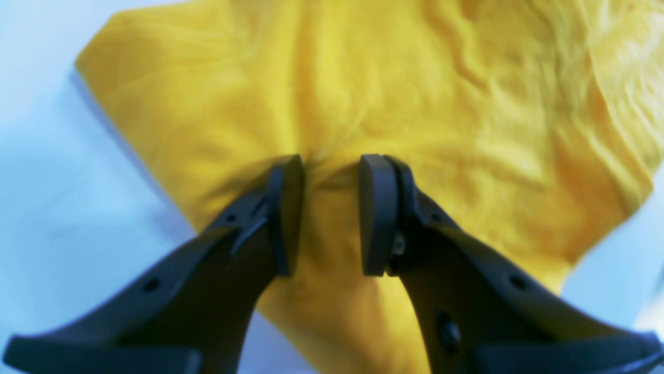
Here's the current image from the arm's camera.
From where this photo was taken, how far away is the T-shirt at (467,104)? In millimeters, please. 131
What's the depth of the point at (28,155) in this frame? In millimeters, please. 103
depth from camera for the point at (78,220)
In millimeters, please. 106
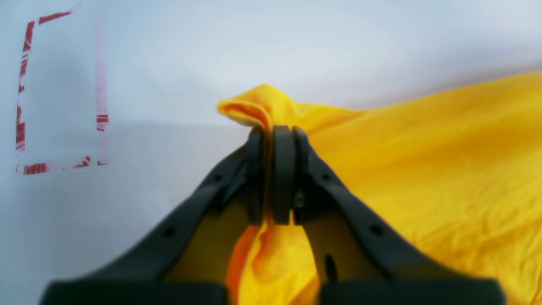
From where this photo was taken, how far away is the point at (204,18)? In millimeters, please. 217
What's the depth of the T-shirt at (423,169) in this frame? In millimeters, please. 160
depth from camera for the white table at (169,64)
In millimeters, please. 212
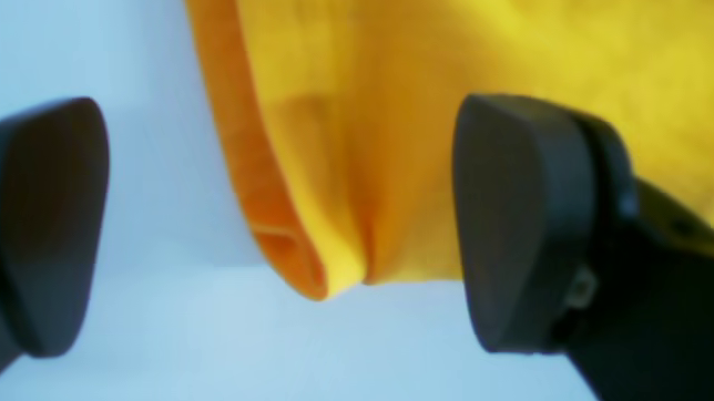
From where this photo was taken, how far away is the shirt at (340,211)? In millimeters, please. 165
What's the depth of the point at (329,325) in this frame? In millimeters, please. 184
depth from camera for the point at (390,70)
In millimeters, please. 156
